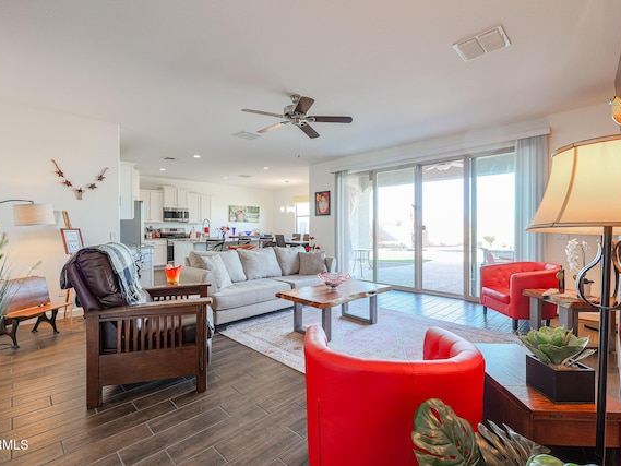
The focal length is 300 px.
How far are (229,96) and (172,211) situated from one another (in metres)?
6.09

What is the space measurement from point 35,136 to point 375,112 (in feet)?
13.8

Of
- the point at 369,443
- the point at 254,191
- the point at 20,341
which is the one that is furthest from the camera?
the point at 254,191

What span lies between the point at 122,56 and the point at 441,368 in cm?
317

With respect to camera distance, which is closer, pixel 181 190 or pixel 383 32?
pixel 383 32

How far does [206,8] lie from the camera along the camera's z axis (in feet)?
6.48

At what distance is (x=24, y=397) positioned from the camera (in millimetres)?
1956

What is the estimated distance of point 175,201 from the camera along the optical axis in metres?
8.54

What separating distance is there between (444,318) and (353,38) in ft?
11.0

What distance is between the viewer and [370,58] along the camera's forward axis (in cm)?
263

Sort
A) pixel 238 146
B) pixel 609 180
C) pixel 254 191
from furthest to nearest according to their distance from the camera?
1. pixel 254 191
2. pixel 238 146
3. pixel 609 180

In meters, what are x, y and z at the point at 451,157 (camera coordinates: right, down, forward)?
(2.29, -1.23, 4.99)

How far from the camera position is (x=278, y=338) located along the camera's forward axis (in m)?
3.09

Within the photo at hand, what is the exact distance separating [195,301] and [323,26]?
218 cm

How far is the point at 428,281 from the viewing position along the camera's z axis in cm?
539

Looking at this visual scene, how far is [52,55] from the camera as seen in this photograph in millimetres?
2429

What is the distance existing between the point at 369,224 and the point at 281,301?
115 inches

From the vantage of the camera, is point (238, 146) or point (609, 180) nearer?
point (609, 180)

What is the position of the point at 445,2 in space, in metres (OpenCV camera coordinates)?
(0.88, -1.50, 1.98)

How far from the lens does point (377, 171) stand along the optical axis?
6.01m

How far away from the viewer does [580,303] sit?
8.61ft

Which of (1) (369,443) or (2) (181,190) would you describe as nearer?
(1) (369,443)

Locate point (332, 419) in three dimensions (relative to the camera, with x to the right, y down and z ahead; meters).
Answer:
(0.08, 0.67, 1.08)
